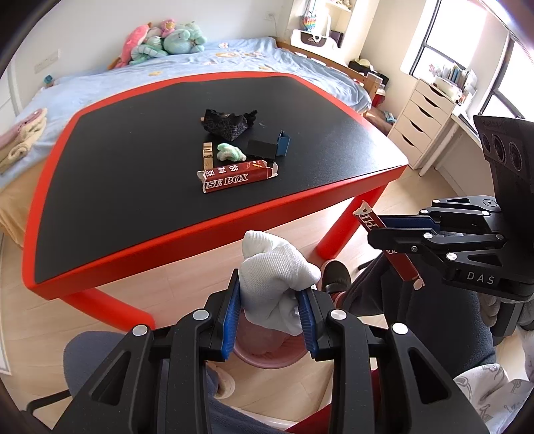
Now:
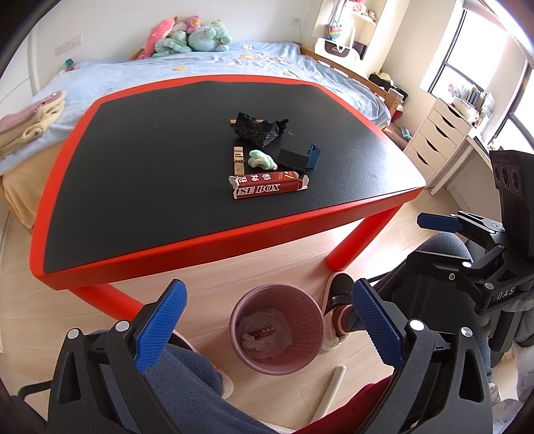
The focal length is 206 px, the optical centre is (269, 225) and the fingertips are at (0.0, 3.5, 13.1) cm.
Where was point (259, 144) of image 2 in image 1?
[228, 138]
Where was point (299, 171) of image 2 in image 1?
[268, 160]
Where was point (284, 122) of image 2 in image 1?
[253, 113]
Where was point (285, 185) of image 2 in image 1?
[254, 174]
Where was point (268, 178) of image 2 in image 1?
[235, 169]
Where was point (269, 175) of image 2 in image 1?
[236, 166]
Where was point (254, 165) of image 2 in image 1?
[223, 158]
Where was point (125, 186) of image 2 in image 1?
[102, 193]
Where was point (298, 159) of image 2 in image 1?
[267, 148]
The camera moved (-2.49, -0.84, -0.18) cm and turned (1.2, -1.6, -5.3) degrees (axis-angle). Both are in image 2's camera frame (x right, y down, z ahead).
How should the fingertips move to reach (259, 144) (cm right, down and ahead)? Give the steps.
Match in image 1: (228, 138)
Lens distortion: too large to triangulate
Estimated depth ≈ 27.4 cm
Right of the camera ≈ -1.4 cm
Down from the camera ≈ -11.5 cm
From the fingertips = (right, down, depth) − fingertips = (-1.4, -11.5, 27.4) − (0.0, 3.5, 13.1) = (-1.4, -15.0, 14.3) cm
Would the fingertips close on that exact spot? no
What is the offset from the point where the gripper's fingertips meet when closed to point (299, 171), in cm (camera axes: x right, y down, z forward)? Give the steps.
Match in image 1: (268, 160)
Lens distortion: small
Without the rotation = (268, 160) rotated by (-1.2, 1.6, 5.3) degrees = (280, 165)
Disparity in x = 280 − 299 = -19 px
Pixels from centre = 280 − 269 = 11 px
Depth = (focal length × move right − pixels from centre × move ahead) ÷ disparity = (206 × (-2.49) − 11 × (-0.18)) ÷ (-19) = (-512.94 − (-1.98)) ÷ (-19) = -510.96 ÷ (-19) = 26.9 cm
Right of the camera ≈ 4.1 cm
Down from the camera ≈ -7.3 cm
From the fingertips = (right, down, depth) − fingertips = (4.1, -7.3, 26.9) − (0.0, 3.5, 13.1) = (4.1, -10.8, 13.8) cm
Would the fingertips close on that exact spot? no
